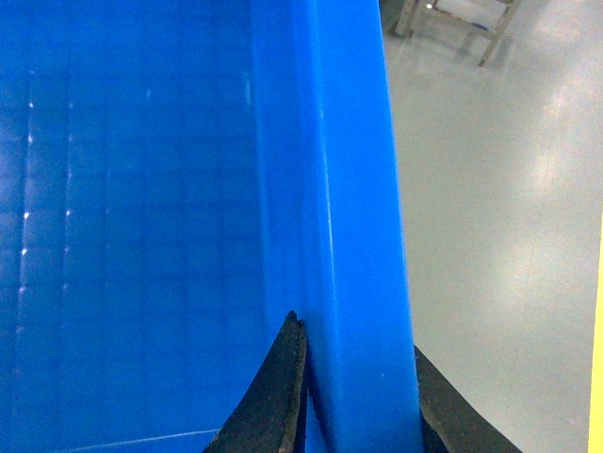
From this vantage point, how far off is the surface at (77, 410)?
Estimated at 20 centimeters.
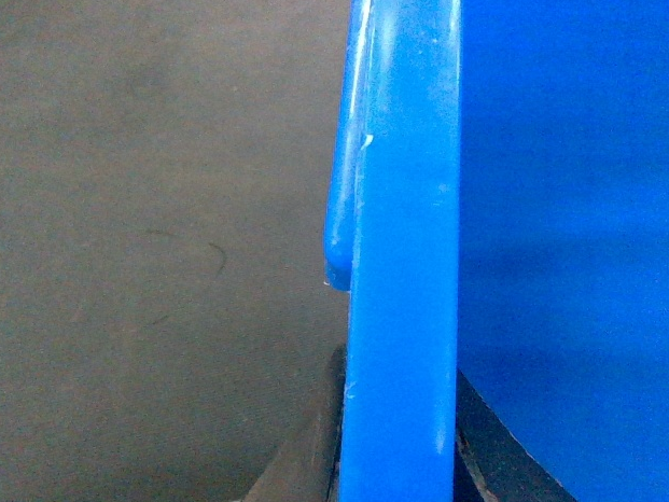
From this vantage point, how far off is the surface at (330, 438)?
Estimated at 7 centimeters.
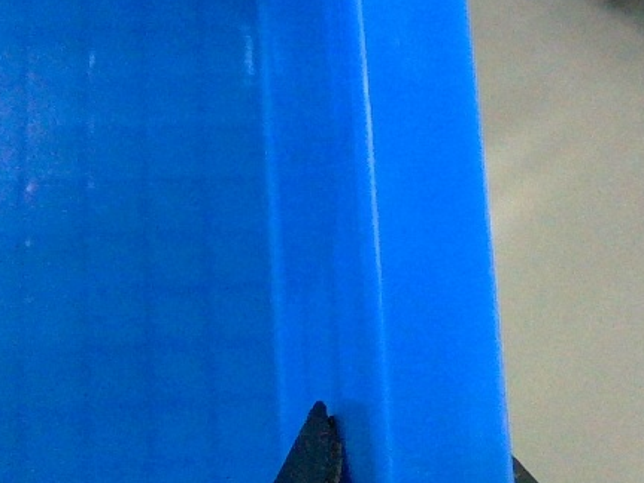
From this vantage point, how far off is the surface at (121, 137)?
Estimated at 23 centimeters.
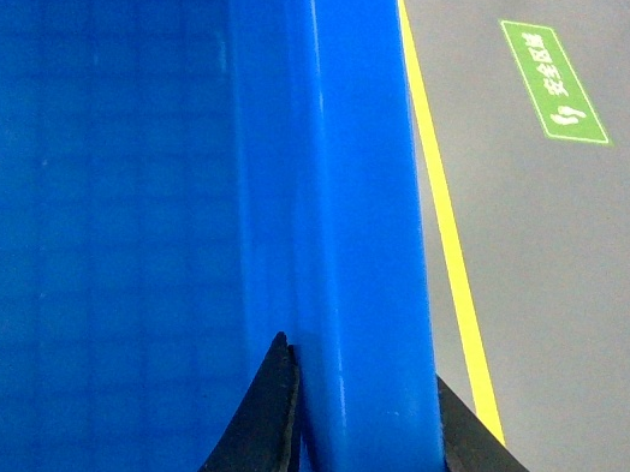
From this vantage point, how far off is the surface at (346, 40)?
Estimated at 7 centimeters.
